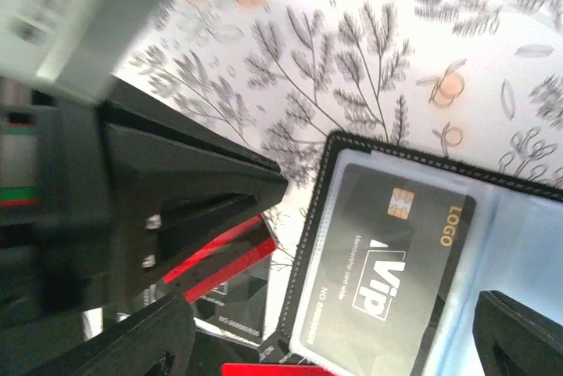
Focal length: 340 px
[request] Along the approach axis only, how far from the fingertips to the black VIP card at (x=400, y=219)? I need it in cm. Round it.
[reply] 4 cm.
